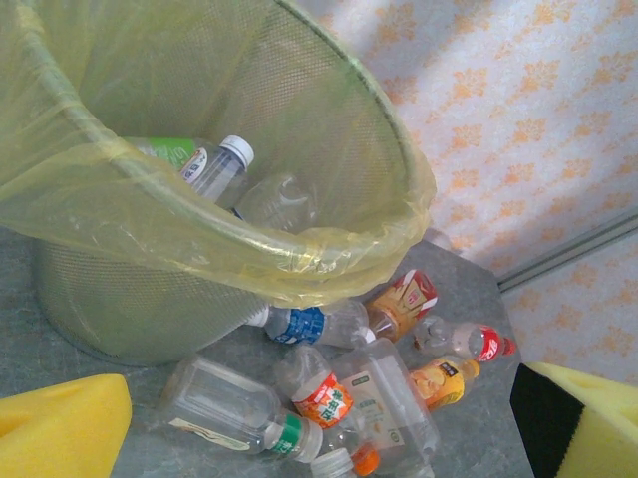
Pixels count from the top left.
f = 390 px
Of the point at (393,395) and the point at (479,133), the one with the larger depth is the point at (479,133).
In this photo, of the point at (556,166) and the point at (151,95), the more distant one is the point at (556,166).
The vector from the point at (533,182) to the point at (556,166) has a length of 4.4 cm.
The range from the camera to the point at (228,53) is 35.4 cm.
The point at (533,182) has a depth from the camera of 69.5 cm.
